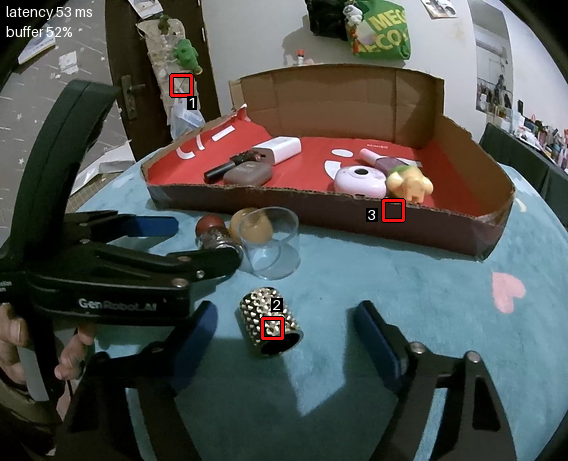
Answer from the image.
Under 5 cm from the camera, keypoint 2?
no
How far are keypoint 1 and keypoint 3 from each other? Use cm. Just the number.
137.6
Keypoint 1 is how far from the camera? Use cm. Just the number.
90.8
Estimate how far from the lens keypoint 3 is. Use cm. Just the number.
12.6
